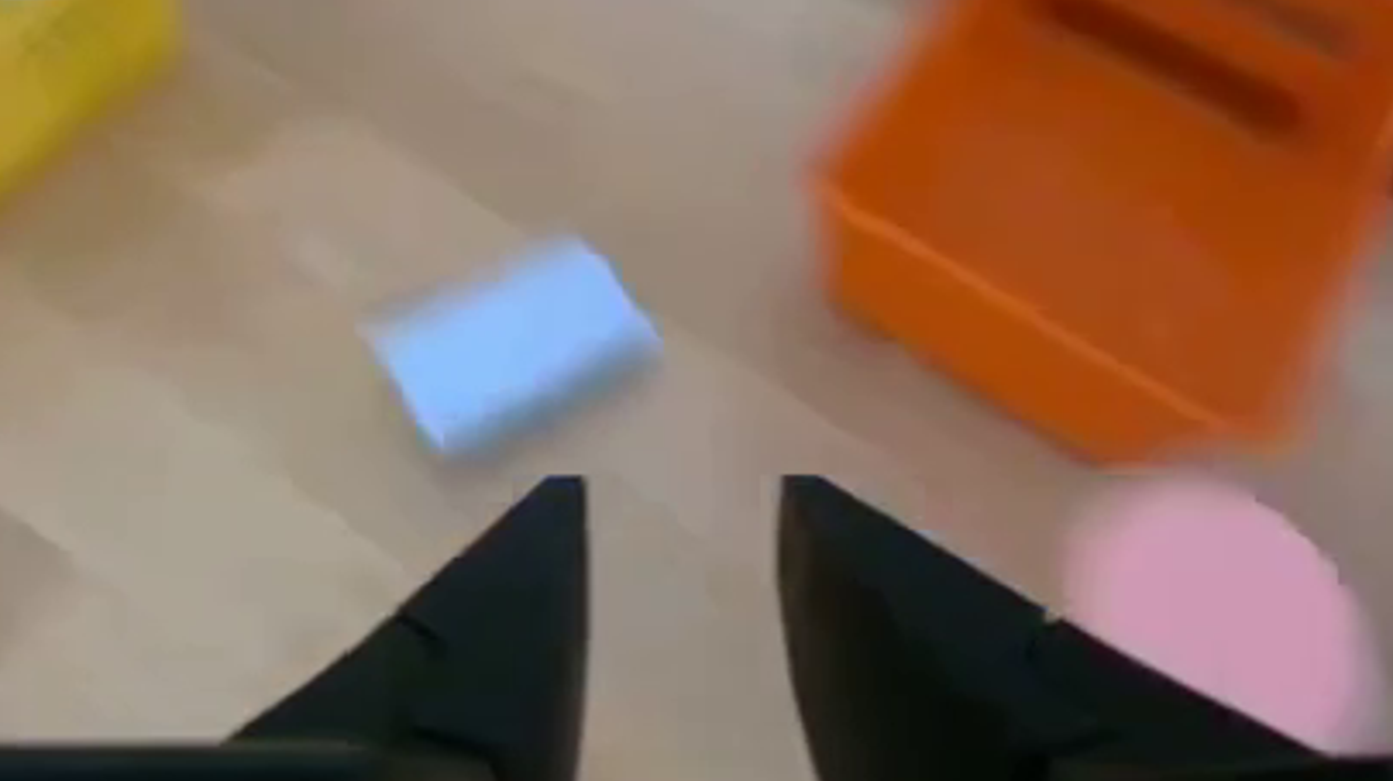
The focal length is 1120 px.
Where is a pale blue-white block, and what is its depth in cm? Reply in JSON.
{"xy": [517, 345], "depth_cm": 28.2}
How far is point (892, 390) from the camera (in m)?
0.295
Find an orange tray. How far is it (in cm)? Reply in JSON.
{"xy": [1143, 194], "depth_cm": 32.1}
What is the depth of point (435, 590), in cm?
7.8
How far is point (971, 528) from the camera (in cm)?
27.7
